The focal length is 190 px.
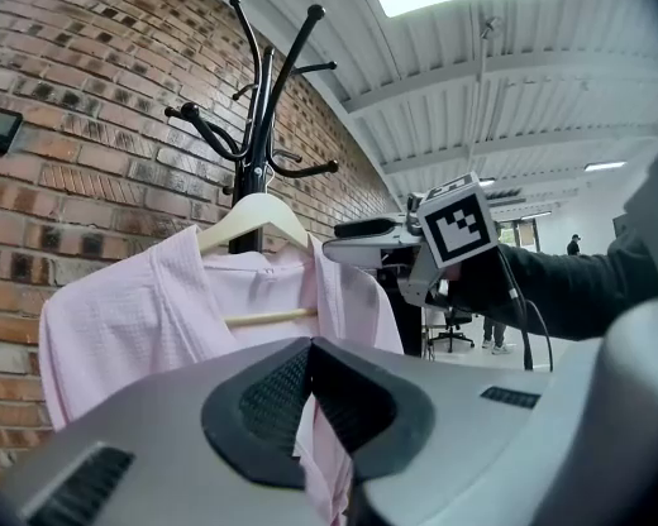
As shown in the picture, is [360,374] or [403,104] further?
[403,104]

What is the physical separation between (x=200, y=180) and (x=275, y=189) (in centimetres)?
31.7

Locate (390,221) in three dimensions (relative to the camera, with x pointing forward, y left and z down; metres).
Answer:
(0.245, -0.082, -0.053)

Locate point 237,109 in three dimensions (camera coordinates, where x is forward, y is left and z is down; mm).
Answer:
(526, 333, -567)

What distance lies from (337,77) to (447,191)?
2.028 meters

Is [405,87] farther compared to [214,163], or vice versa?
[405,87]

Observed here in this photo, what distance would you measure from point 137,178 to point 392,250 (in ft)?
1.804

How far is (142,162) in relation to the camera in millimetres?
295

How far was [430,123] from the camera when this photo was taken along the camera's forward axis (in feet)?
6.618

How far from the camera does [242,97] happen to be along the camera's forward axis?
53.8 cm

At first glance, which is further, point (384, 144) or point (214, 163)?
point (384, 144)

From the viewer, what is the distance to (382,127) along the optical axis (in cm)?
209.1

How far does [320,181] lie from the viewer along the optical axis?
1.041 m

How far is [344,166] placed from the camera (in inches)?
54.89

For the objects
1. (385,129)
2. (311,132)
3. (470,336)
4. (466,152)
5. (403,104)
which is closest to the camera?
(311,132)

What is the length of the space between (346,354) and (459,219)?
0.151 meters

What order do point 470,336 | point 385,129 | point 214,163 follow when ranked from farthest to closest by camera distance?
point 470,336, point 385,129, point 214,163

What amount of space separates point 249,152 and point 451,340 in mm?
3994

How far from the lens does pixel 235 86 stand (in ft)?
1.657

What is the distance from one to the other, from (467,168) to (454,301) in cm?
417.3

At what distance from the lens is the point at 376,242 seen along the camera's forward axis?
21.5cm

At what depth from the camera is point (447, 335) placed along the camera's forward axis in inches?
125.09

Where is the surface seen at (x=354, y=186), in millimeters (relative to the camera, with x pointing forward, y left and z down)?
(1569, -233, -658)
